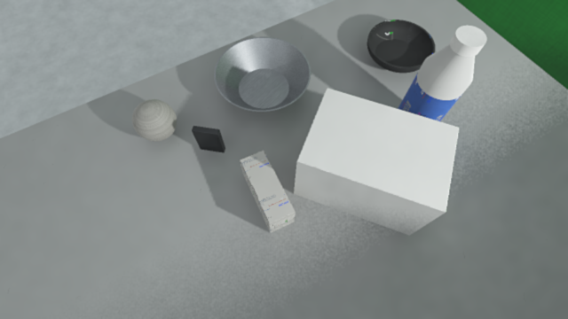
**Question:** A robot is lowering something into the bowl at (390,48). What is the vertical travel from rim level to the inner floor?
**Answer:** About 2.4cm.

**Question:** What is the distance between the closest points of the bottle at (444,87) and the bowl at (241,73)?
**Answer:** About 12.8cm.

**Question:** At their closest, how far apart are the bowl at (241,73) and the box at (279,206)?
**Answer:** About 6.0cm.

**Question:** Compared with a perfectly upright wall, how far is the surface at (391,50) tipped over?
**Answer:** About 90°.

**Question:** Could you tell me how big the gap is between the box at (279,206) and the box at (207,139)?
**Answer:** About 4.2cm.

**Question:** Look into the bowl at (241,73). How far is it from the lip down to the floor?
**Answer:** About 3.6cm.

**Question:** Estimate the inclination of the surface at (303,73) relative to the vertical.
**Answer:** About 39°.

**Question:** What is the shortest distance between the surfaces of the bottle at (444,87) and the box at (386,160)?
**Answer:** About 2.9cm.

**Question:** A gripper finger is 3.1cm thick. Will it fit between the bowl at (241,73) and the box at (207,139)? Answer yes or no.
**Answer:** Yes.

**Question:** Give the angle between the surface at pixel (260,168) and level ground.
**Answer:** About 0°.

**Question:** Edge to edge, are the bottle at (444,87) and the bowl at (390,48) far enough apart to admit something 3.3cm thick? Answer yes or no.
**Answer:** Yes.

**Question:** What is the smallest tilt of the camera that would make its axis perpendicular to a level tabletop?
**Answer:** About 27°.

